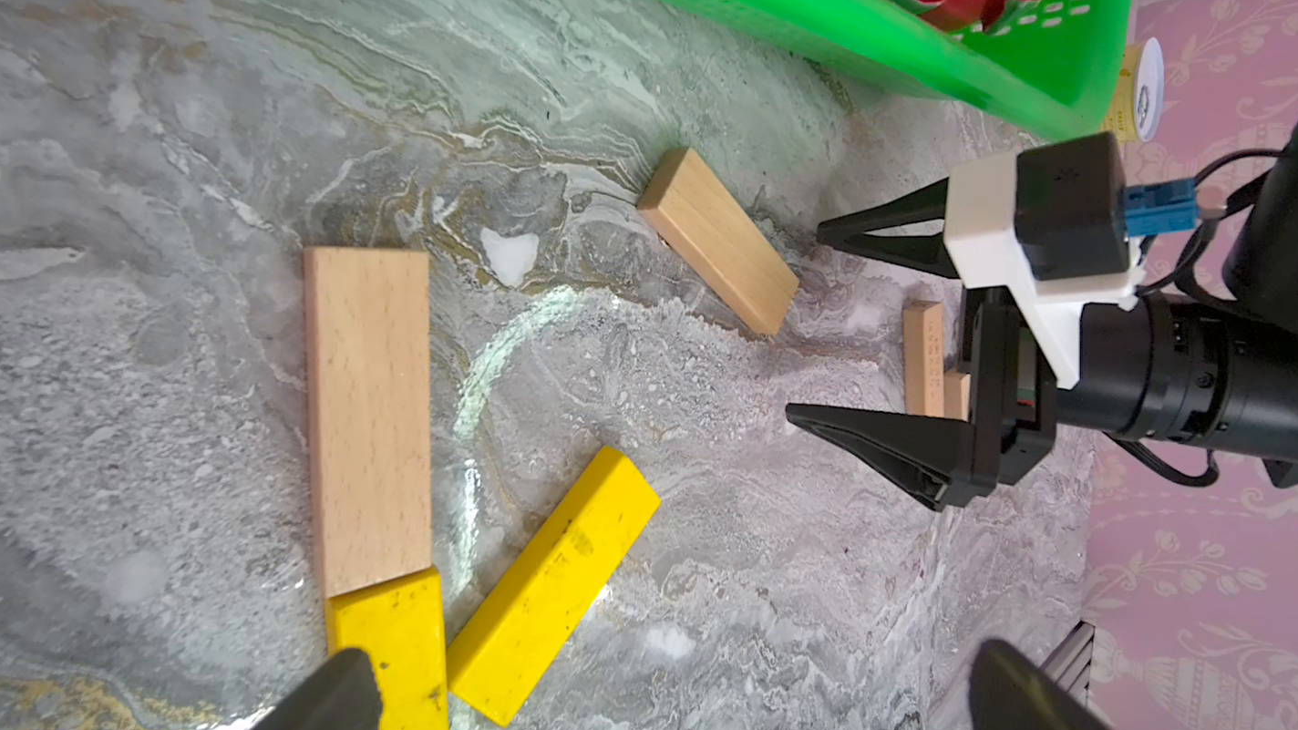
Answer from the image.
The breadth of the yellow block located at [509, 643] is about 3.2 cm.
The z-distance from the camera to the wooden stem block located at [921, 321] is 37.8 cm.
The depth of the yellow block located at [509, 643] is 20.6 cm.
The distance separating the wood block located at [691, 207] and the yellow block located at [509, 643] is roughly 16.1 cm.
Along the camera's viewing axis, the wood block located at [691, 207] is 24.2 cm out.
